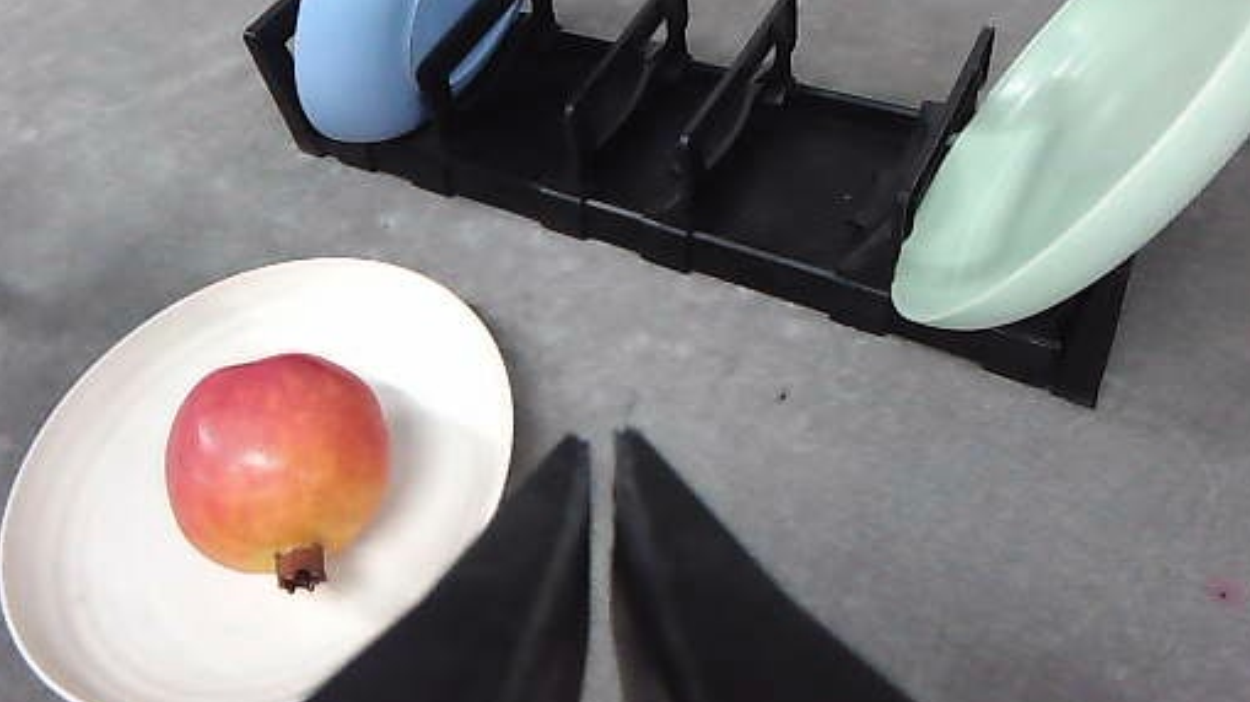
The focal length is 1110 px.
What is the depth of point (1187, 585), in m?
0.369
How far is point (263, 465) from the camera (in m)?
0.382
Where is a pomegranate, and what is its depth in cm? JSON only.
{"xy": [278, 447], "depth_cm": 38.4}
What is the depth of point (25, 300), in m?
0.552
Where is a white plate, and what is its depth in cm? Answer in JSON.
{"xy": [143, 632], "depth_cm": 40.8}
